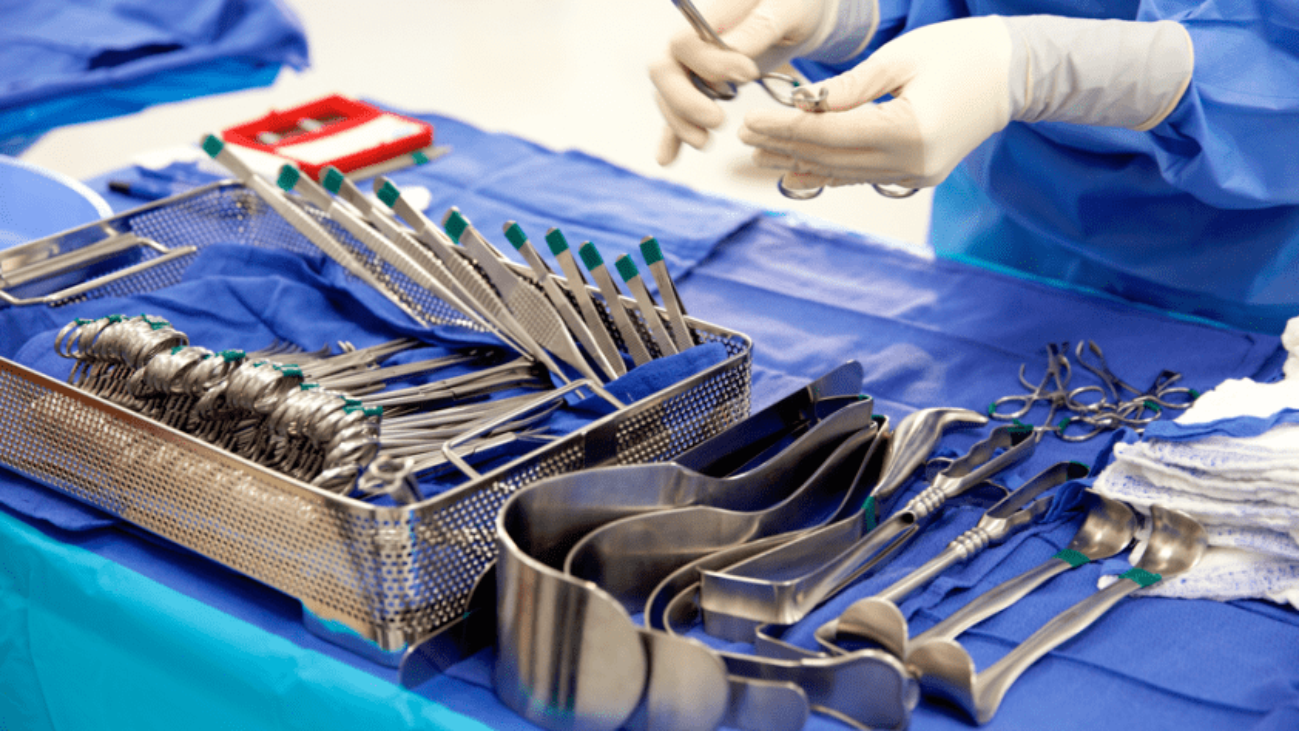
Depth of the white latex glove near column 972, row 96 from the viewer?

around 80.5 centimeters

